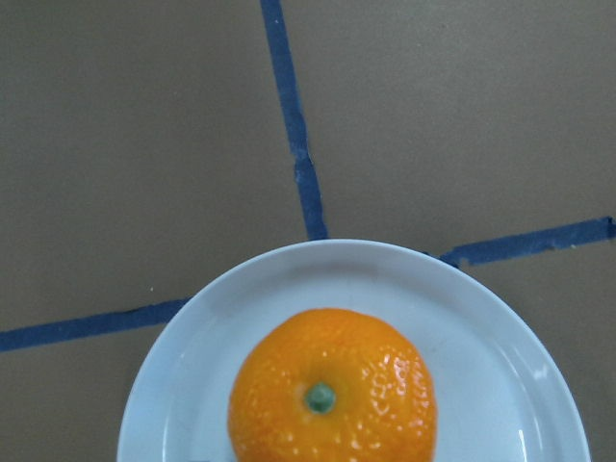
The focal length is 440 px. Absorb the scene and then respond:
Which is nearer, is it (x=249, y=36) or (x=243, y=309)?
(x=243, y=309)

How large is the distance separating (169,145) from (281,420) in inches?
5.62

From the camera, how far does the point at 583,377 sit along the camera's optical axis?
0.192 meters

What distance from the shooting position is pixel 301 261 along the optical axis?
0.641ft

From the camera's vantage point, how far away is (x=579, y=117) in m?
0.205

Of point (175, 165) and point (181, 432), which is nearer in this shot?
point (181, 432)

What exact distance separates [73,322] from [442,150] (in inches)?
7.79

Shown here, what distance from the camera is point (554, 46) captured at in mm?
211

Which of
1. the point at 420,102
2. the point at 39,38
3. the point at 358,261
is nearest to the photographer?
the point at 358,261

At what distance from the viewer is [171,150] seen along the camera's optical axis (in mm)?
226

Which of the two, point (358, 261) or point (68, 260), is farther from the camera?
point (68, 260)

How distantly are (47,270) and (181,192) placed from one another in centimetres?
7.9

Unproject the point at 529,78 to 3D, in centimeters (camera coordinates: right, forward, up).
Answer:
(10.5, 21.0, 7.1)

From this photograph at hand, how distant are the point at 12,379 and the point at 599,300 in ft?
0.915

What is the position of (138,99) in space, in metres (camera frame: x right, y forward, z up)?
(-0.089, 0.231, 0.068)

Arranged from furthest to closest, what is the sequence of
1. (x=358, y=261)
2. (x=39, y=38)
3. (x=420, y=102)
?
(x=39, y=38)
(x=420, y=102)
(x=358, y=261)

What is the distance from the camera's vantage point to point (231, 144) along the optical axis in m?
0.223

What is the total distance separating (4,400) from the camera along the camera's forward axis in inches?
8.59

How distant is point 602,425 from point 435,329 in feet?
0.267

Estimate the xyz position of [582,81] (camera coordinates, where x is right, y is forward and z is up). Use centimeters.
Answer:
(12.8, 20.7, 6.9)

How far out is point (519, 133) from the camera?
0.207 metres

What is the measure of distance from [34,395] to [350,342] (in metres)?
0.162

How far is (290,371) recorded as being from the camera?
171 mm
